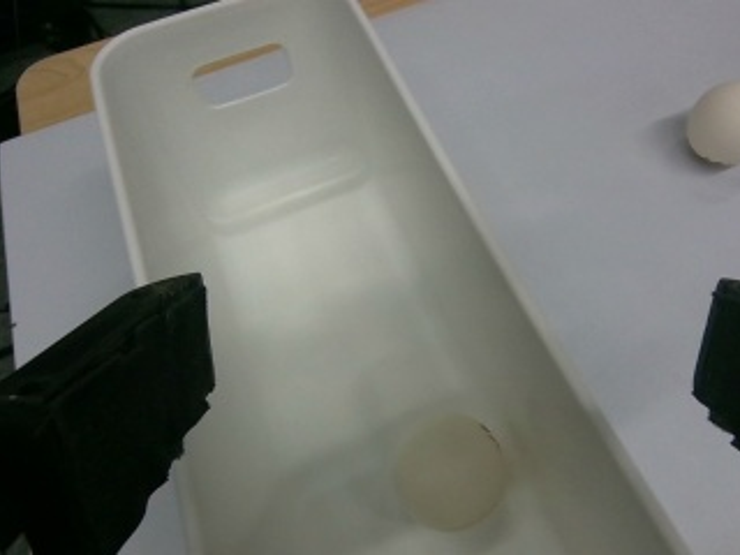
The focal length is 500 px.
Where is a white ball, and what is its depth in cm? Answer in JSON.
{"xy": [736, 121], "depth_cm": 23.1}
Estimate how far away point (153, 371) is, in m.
0.071
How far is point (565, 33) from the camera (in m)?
0.307
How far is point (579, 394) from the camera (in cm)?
11.7
